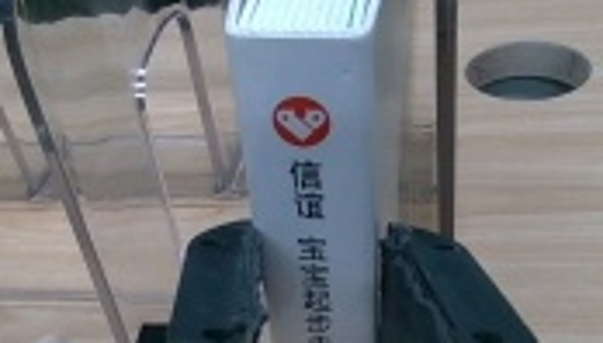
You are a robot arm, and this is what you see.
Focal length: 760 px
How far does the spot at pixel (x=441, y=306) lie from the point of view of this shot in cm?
8.2
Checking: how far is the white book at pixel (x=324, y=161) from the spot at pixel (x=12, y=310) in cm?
19.6
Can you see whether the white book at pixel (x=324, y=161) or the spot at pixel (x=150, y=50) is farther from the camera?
spot at pixel (x=150, y=50)
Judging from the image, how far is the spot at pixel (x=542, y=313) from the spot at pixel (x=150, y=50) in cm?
13.5
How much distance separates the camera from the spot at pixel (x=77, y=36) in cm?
16.9
